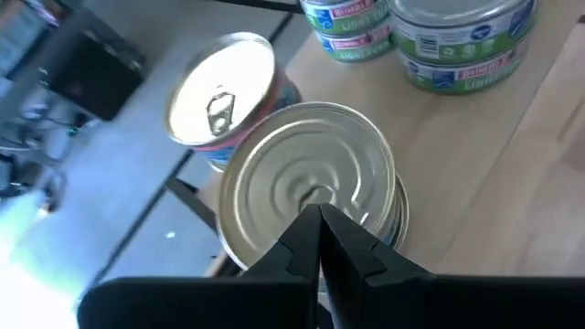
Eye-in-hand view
<question>To grab the silver lid at [222, 90], do I steer left or right?</question>
<answer>It's left for the silver lid at [222, 90].</answer>
<question>How far is the tin at [450, 32] from where the fingertips are?</question>
<answer>12.7 centimetres, roughly.</answer>
<question>The silver lid at [222, 90] — how far ahead of the fingertips along the approach axis?</question>
<answer>Around 9.4 centimetres to go.</answer>
